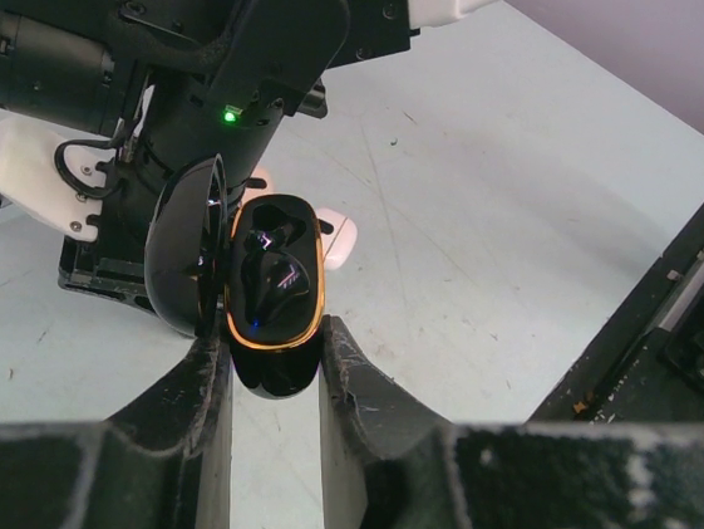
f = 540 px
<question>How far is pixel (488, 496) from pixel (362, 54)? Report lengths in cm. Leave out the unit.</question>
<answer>18.4</answer>
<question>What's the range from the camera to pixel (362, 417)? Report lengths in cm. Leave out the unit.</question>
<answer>8.0</answer>
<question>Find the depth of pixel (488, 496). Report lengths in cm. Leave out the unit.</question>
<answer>3.5</answer>
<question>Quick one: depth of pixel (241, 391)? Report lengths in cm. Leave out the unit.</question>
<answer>35.8</answer>
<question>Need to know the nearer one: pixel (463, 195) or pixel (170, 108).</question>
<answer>pixel (170, 108)</answer>
